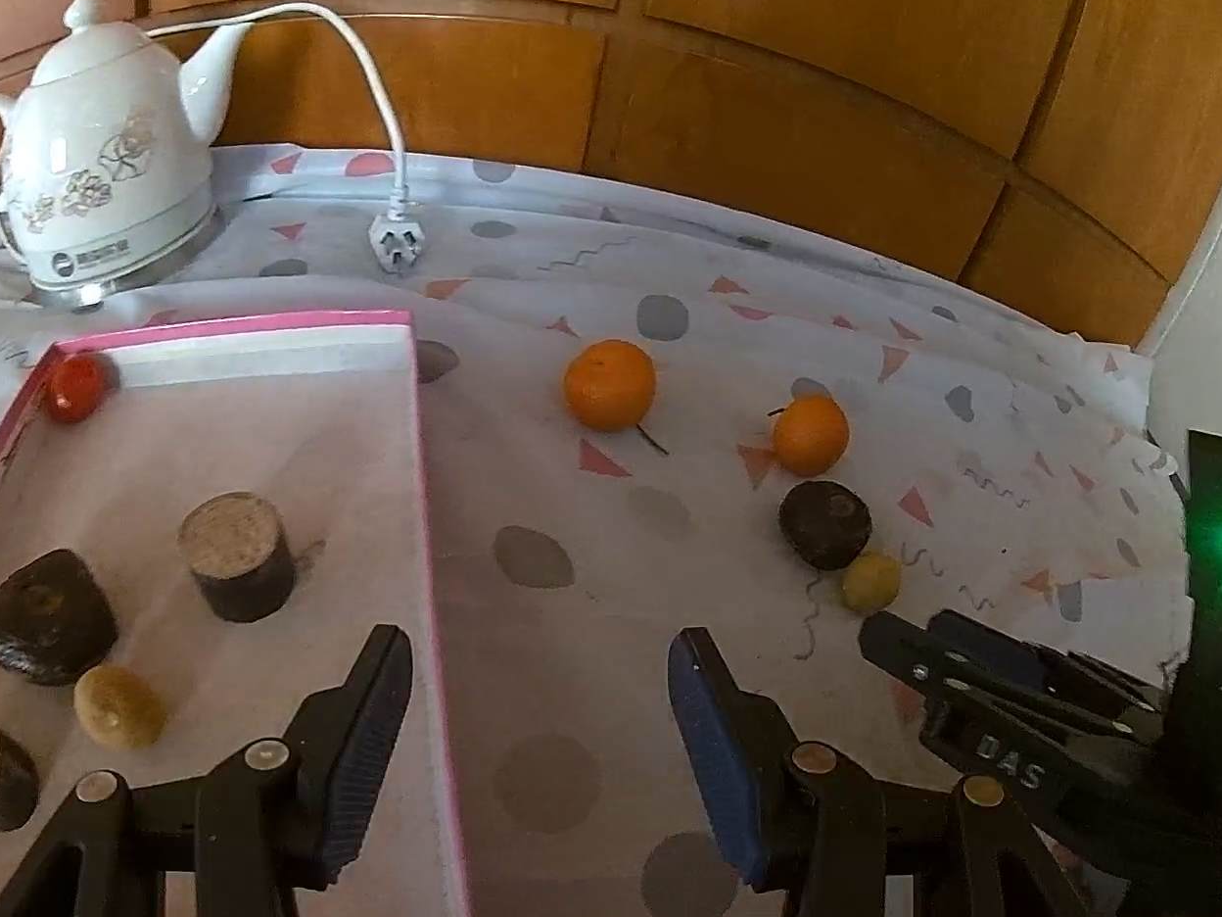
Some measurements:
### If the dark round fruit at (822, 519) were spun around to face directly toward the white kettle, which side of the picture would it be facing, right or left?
left

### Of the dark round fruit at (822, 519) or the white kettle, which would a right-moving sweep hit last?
the dark round fruit

